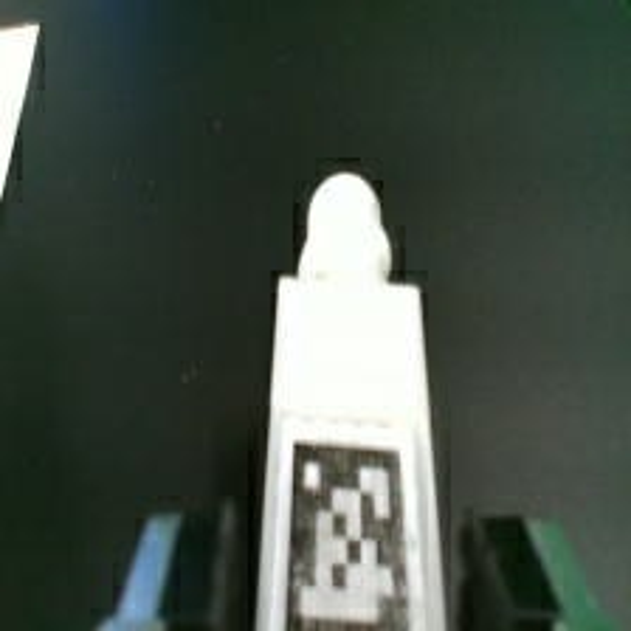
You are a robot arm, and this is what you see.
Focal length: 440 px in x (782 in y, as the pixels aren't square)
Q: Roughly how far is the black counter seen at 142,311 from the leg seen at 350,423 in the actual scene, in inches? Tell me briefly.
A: Best guess: 2.9 inches.
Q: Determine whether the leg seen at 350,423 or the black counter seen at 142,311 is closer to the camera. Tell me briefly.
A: the leg
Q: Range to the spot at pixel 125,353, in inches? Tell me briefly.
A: About 4.8 inches.
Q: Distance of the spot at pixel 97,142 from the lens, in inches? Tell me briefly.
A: 6.0 inches.
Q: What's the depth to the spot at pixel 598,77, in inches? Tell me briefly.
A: It's roughly 6.8 inches from the lens.
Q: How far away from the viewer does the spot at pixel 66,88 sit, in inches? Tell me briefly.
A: Approximately 6.4 inches.
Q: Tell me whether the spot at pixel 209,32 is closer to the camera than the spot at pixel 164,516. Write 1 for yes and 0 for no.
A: 0
